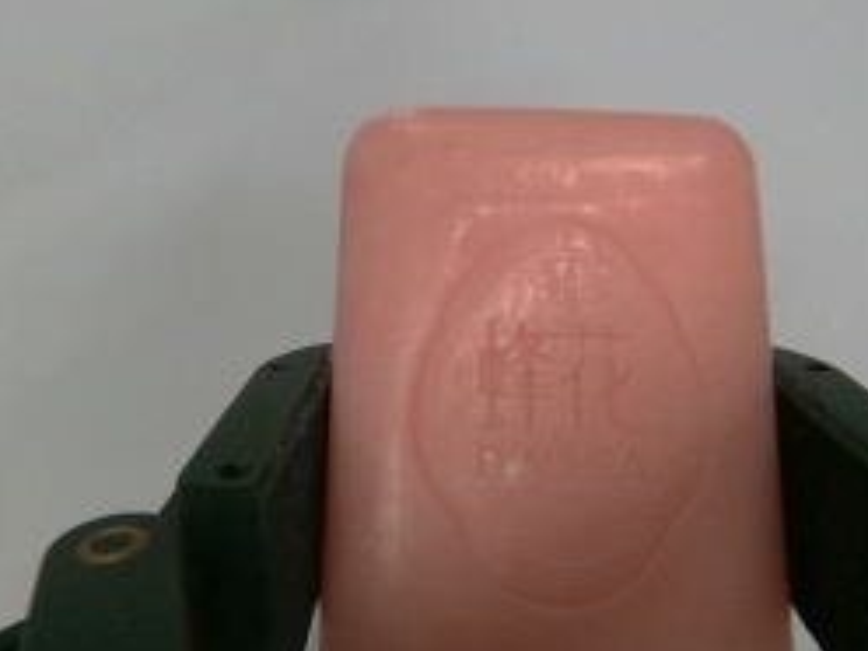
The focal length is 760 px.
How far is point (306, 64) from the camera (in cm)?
18.6
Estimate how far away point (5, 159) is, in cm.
17.6
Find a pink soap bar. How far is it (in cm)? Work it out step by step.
Location: (554, 621)
Edge pixels: (335, 433), (776, 443)
Apparent size = √((776 − 335)² + (443 − 433)²) = 441 px
Physical size ≈ 4.9 cm
Distance from the camera = focal length × physical size ÷ apparent size = 760 × 4.9 ÷ 441 = 8.4 cm
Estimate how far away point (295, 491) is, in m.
0.08
